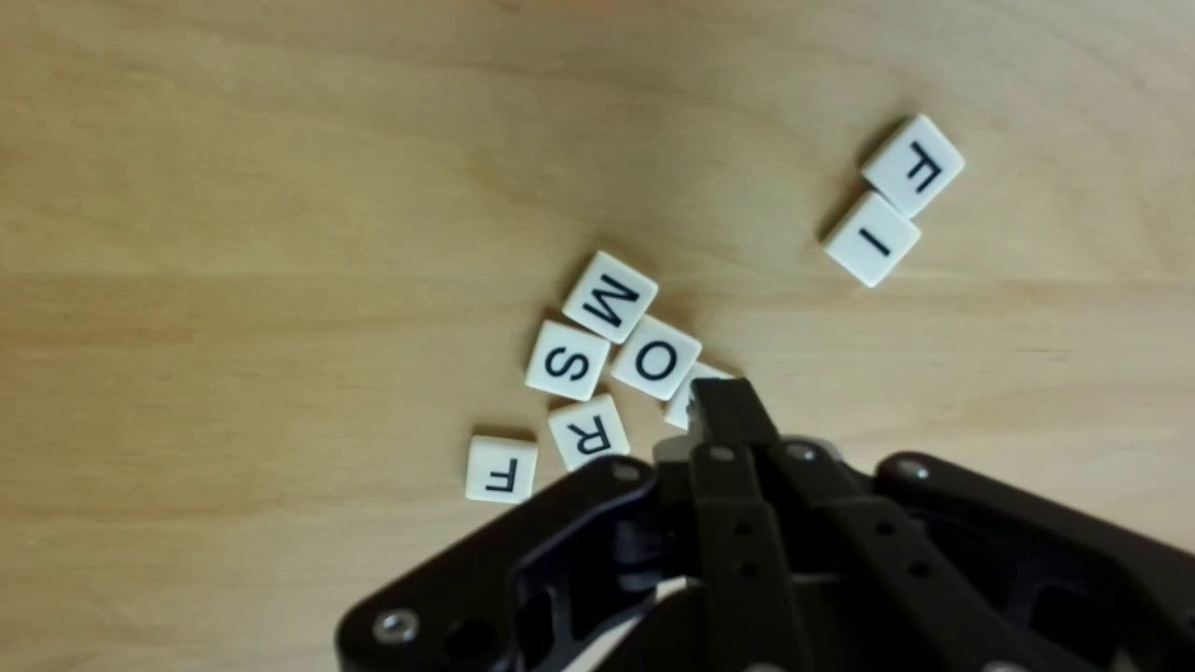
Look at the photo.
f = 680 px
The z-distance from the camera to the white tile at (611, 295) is 6.7in.
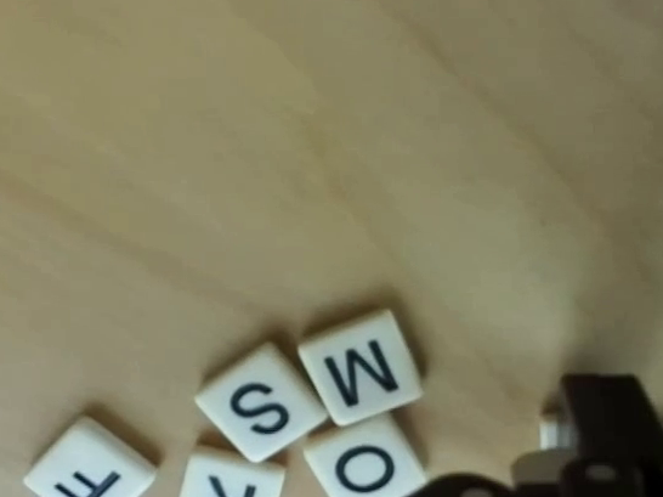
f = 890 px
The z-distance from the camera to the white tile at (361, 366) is 6.4in.
